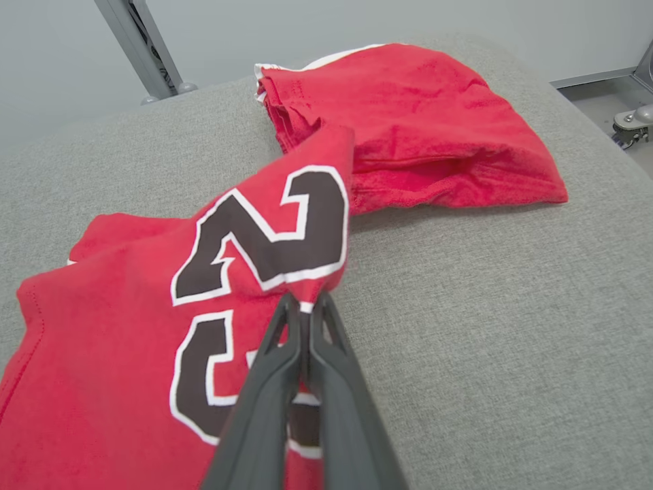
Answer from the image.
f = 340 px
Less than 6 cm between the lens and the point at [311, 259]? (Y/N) N
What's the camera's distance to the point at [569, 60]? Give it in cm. about 74 cm
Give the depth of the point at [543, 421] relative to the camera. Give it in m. about 0.15 m
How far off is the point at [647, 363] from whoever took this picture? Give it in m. about 0.16 m
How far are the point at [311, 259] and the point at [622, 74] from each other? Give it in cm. about 108 cm
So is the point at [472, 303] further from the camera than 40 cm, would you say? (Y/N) N
